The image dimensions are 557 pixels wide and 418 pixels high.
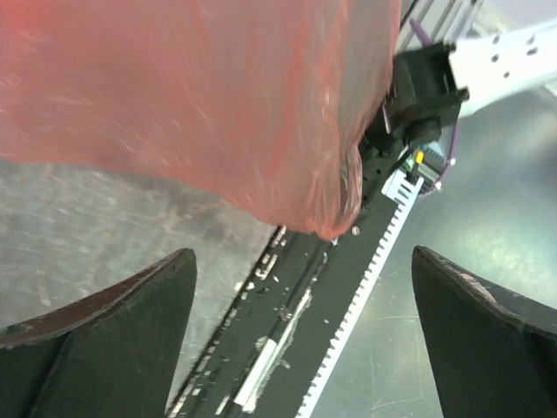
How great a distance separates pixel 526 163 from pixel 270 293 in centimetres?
42.1

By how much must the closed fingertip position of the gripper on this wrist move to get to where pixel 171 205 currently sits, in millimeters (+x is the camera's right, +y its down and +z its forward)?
(-121, -23, 256)

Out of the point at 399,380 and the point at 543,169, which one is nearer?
the point at 399,380

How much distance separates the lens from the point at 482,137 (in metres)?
0.515

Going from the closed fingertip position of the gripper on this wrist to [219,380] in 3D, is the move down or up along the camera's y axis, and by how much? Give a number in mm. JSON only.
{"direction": "down", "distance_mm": 153}

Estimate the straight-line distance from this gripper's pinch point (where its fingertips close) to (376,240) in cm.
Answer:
31.5

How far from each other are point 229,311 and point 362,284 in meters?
0.154

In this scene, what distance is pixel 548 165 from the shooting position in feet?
1.748

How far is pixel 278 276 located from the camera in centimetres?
41.5

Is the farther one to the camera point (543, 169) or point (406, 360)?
point (543, 169)

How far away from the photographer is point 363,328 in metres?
0.424

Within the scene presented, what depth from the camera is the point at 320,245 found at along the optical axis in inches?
16.96

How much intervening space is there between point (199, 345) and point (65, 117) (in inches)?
10.32

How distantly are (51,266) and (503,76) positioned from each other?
1.481 ft

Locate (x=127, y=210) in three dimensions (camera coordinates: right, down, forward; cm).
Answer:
(-15.3, 0.1, 39.5)

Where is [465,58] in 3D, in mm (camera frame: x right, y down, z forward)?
(169, -136, 327)

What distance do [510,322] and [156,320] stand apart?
92 mm

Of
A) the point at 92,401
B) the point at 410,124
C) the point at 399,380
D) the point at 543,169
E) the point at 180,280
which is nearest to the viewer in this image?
the point at 92,401

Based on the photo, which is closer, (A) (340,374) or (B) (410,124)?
(B) (410,124)

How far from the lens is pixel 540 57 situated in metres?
0.309

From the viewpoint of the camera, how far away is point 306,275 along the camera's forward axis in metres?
0.421

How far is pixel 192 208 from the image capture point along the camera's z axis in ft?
1.343

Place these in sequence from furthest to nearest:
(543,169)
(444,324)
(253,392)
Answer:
(543,169), (253,392), (444,324)

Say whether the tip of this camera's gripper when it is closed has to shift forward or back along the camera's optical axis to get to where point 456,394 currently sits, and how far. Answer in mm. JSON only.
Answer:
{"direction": "back", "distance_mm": 48}

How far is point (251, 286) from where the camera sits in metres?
0.407

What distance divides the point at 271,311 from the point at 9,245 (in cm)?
25.7

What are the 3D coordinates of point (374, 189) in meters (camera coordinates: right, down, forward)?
(0.117, -0.024, 0.450)
